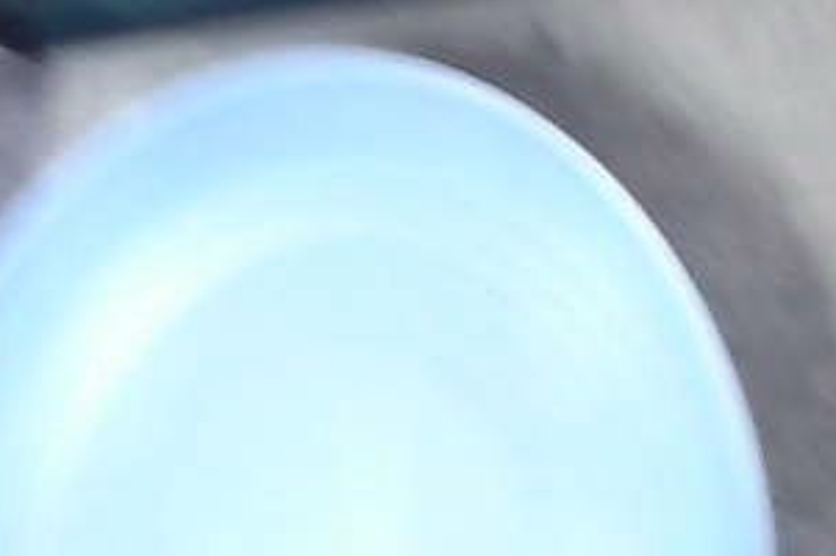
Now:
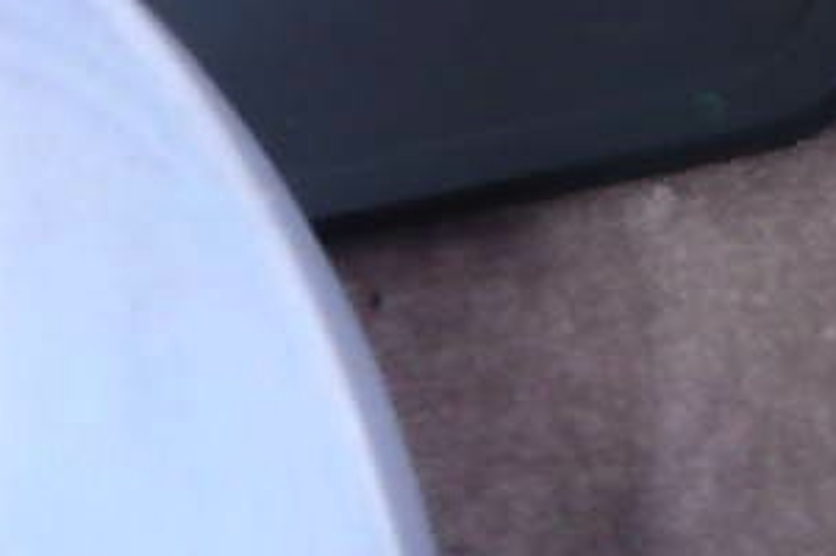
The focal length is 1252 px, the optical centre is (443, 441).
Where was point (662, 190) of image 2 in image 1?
out of view
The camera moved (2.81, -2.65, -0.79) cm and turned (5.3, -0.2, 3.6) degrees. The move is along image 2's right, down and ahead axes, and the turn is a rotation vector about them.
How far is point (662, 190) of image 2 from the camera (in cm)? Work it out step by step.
In image 1: out of view, so can't triangulate
Depth by eye: about 21.6 cm
